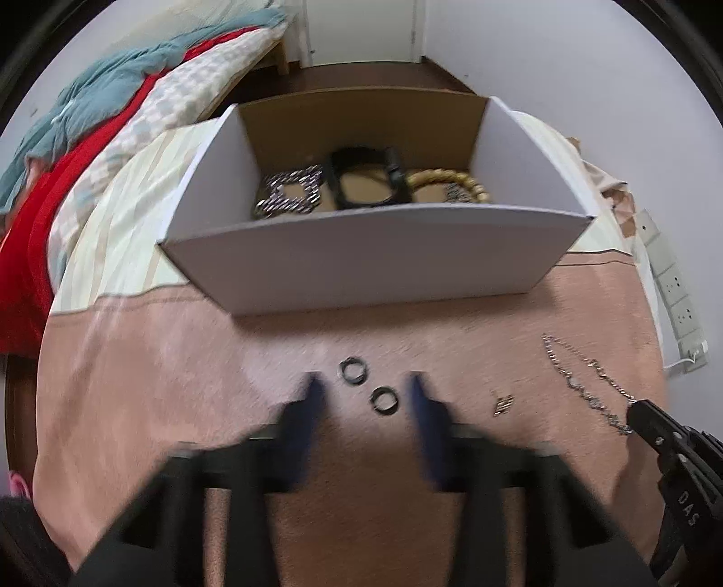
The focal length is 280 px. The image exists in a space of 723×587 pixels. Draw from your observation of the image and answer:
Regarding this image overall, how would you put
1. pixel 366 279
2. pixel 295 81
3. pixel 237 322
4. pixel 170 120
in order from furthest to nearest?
pixel 295 81 → pixel 170 120 → pixel 237 322 → pixel 366 279

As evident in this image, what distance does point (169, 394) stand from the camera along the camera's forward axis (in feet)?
0.406

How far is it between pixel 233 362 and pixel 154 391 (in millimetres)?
59

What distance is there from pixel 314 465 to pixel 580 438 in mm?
149

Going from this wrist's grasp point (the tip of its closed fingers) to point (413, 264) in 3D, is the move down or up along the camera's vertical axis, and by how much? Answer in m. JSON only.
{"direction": "up", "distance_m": 0.052}

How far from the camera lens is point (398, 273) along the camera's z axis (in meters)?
0.120

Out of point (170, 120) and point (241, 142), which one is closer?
point (241, 142)

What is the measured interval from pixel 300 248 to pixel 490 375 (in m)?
0.110

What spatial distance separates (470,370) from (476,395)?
14 mm

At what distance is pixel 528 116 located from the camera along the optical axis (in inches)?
9.89

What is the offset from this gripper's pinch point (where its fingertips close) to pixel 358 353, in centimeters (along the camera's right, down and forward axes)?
(-0.2, -1.1, 0.6)

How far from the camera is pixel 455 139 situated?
171 mm

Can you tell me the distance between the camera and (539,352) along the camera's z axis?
134mm

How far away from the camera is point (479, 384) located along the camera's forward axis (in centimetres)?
12.8

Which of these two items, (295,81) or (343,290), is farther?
(295,81)

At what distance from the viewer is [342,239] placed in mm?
94

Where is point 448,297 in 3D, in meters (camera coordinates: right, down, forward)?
(0.047, -0.005, 0.146)

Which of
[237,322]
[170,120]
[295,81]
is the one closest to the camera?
[237,322]

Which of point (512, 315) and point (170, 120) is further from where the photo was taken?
point (170, 120)

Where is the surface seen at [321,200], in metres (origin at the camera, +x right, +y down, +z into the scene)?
(-0.029, -0.074, 0.181)

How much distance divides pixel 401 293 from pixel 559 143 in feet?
0.982

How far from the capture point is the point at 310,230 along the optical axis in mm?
87

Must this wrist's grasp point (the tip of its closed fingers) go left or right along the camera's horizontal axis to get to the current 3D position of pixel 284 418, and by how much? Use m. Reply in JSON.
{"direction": "left", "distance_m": 0.026}

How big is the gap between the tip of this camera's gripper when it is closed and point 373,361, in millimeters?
10

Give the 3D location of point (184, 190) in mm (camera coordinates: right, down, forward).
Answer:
(-77, -50, 93)

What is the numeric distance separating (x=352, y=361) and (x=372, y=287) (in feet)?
0.123

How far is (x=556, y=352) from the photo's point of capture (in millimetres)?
133
